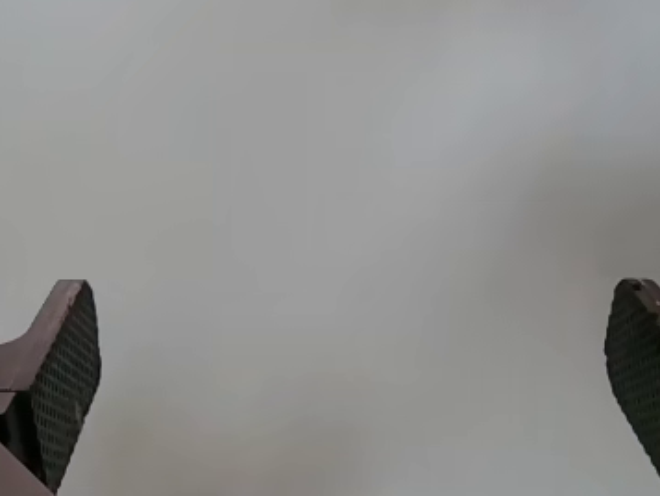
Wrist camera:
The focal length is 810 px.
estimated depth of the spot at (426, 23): 51 cm.
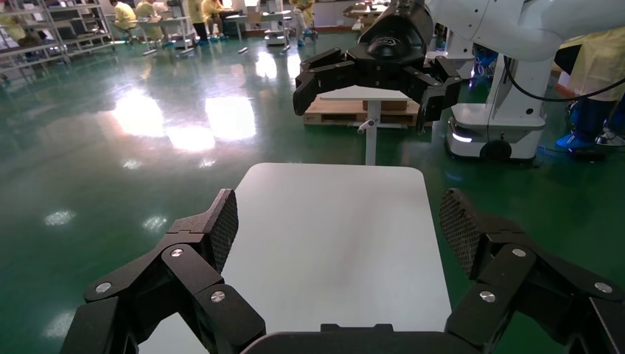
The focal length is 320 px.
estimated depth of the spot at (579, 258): 143 cm.
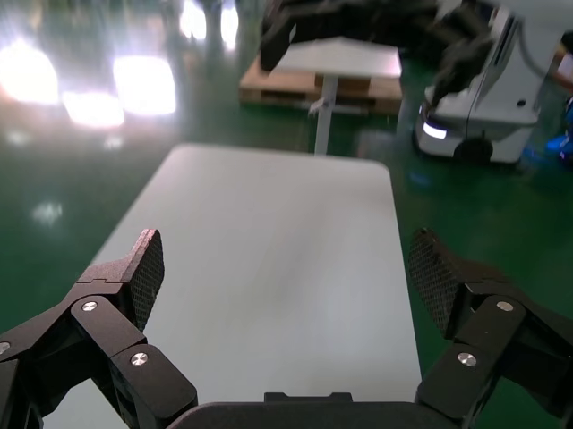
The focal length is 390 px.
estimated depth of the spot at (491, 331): 10 cm.
